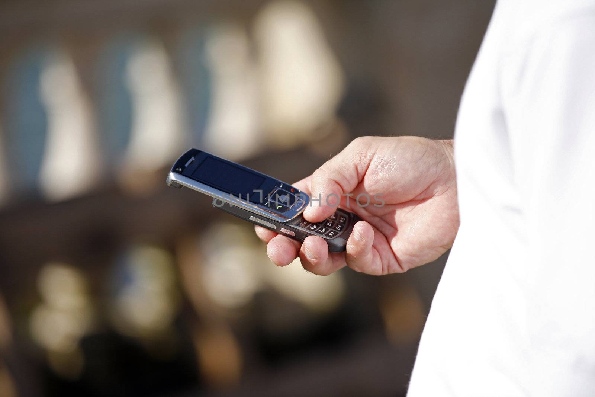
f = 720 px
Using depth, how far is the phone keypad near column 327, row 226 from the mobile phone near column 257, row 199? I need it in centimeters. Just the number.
5.0
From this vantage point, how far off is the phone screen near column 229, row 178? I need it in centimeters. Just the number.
45.5
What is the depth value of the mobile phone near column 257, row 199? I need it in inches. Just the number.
17.9
